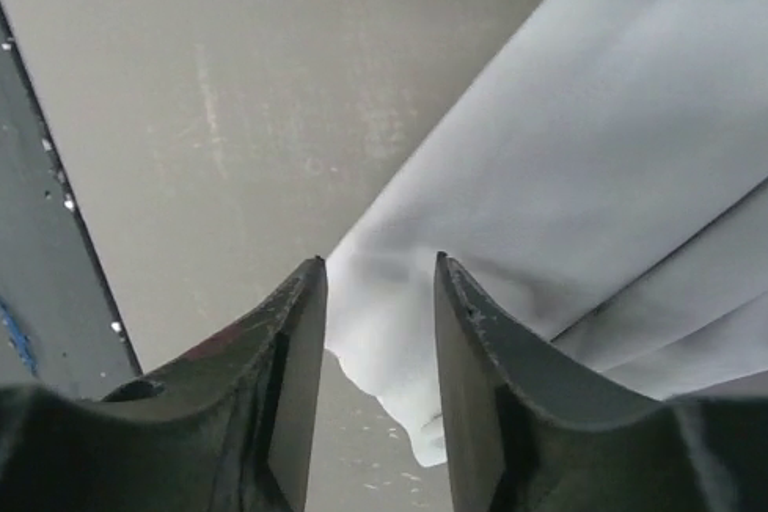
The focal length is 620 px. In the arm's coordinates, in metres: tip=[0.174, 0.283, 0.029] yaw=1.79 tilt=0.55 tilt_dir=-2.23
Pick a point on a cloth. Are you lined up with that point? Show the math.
Cloth: at (663, 178)
Spot straight below the gripper: (396, 248)
Offset right in the picture ≈ 0.059 m
Offset up in the picture ≈ 0.030 m
Picture right, in the arm's axes = (cos(yaw), sin(yaw)) = (cos(1.79), sin(1.79)) = (-0.217, 0.976)
Picture up, in the arm's axes = (-sin(yaw), cos(yaw)) = (-0.976, -0.217)
Move = offset right · picture right + offset up · picture up = 0.059 · (-0.217, 0.976) + 0.030 · (-0.976, -0.217) = (-0.042, 0.051) m
Goal = tip + move = (0.174, 0.283) + (-0.042, 0.051) = (0.132, 0.334) m
Length of the move = √((-0.042)² + 0.051²) = 0.066 m
Lined up (within 0.02 m)? 0.066 ≥ 0.02, so no
